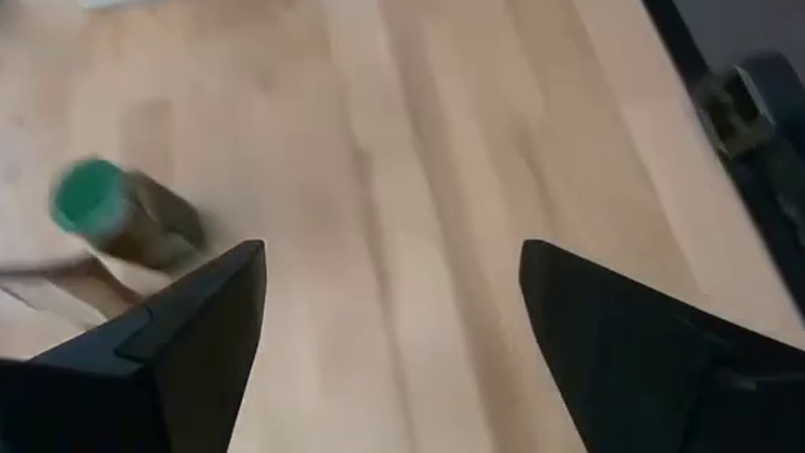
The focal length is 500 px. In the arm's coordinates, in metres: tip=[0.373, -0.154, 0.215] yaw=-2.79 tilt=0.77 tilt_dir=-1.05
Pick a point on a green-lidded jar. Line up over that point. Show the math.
Green-lidded jar: at (113, 206)
Spot straight below the gripper: (420, 351)
Gap right in the image ~ -0.156 m
Gap up in the image ~ 0.067 m
Image right, in the arm's axes = (cos(yaw), sin(yaw)) = (cos(-2.79), sin(-2.79)) = (-0.939, -0.344)
Image up, in the arm's axes = (-sin(yaw), cos(yaw)) = (0.344, -0.939)
Move = gap right * image right + gap up * image up = -0.156 * (-0.939, -0.344) + 0.067 * (0.344, -0.939) = (0.170, -0.009) m
Goal = tip + move = (0.373, -0.154) + (0.170, -0.009) = (0.543, -0.163) m
Distance to move = sqrt(0.170**2 + (-0.009)**2) = 0.170 m
Lined up before the move (within 0.02 m)? 0.170 >= 0.02, so no
